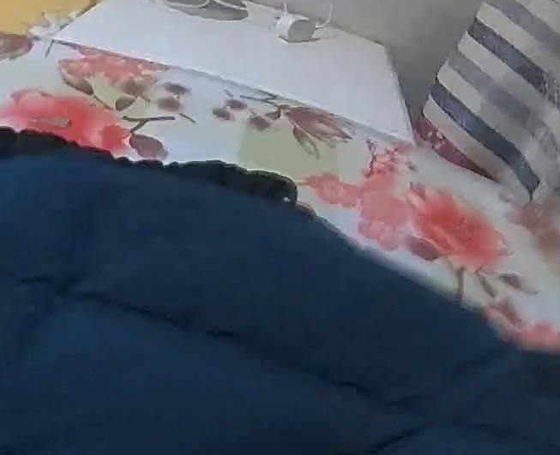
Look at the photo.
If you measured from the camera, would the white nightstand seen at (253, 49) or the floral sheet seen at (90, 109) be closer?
floral sheet
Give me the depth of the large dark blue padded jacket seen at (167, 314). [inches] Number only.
5.0
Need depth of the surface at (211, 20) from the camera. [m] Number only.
0.856
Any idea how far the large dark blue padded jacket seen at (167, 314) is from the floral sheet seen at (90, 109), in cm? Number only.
19.7
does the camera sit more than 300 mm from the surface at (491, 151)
yep
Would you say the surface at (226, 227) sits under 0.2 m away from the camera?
yep
